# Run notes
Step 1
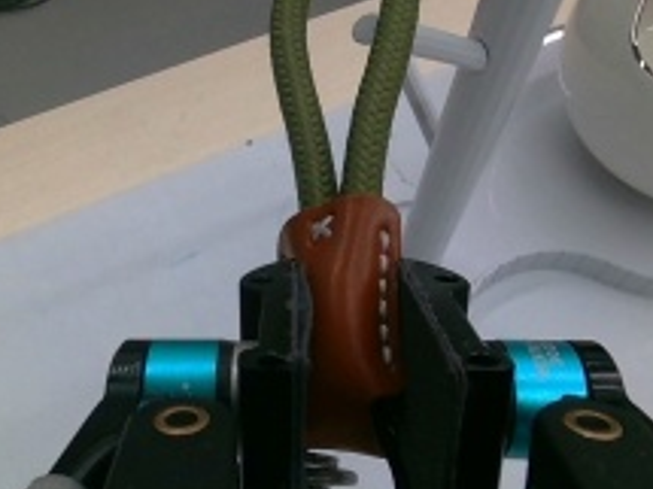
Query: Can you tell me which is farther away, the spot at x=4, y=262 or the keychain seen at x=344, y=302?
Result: The spot at x=4, y=262.
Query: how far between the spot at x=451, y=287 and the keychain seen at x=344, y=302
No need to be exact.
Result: Roughly 16 mm.
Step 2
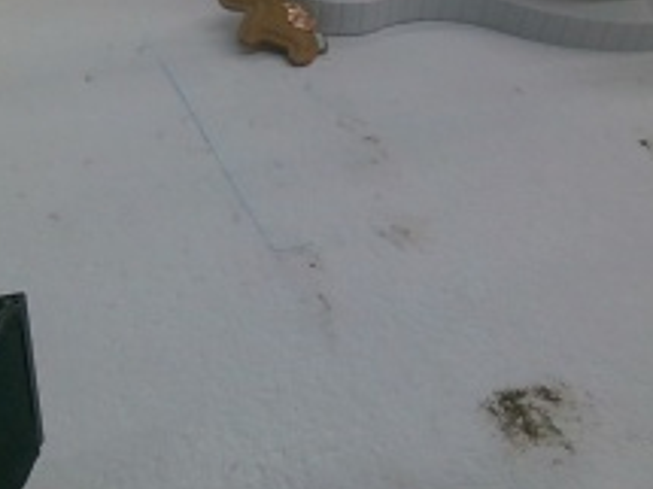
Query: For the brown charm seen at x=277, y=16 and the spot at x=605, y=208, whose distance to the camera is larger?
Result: The brown charm seen at x=277, y=16.
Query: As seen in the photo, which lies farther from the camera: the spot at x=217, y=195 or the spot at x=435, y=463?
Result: The spot at x=217, y=195.
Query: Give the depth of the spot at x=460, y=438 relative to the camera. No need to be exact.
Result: Roughly 166 mm.
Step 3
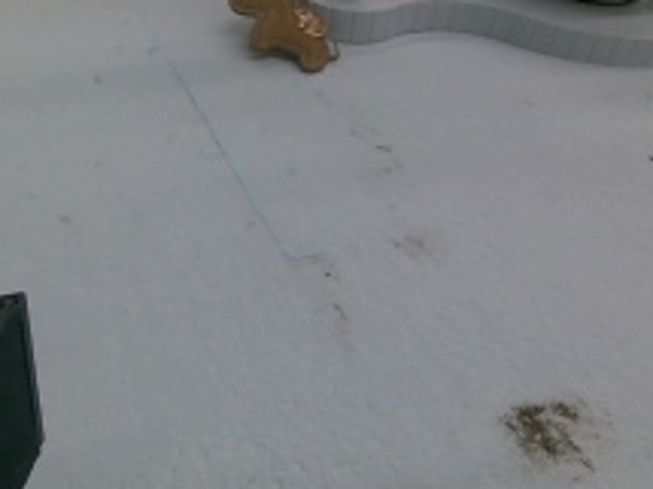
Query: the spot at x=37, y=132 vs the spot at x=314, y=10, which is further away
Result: The spot at x=314, y=10.
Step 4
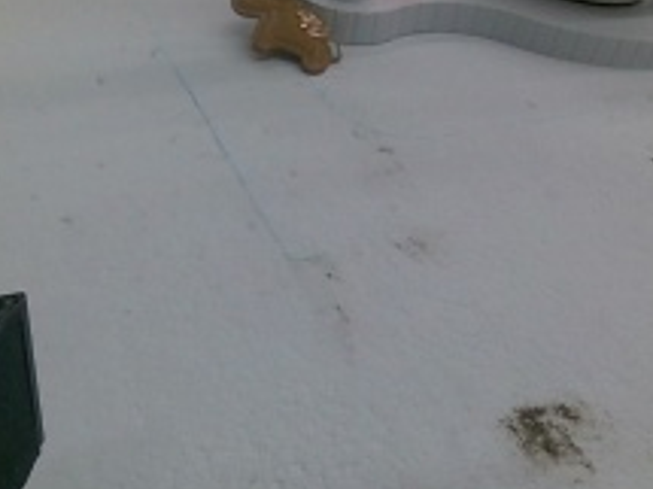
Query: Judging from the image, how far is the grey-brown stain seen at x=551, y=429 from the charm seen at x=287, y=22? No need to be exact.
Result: Roughly 213 mm.
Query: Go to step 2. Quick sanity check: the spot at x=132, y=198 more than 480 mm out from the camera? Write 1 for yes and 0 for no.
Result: 0
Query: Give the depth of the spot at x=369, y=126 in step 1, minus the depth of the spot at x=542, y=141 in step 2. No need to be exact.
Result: -161 mm.
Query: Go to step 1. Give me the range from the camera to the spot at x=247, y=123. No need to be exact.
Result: Roughly 366 mm.
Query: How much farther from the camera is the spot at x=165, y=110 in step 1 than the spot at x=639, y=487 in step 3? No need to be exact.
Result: 202 mm.
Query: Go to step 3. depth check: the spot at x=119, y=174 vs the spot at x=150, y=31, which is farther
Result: The spot at x=150, y=31.
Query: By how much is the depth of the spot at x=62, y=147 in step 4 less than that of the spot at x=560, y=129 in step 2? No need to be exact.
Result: 46 mm.
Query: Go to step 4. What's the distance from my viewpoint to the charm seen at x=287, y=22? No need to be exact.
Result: Roughly 305 mm.
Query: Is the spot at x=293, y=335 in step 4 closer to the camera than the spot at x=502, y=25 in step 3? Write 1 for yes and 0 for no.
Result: 1
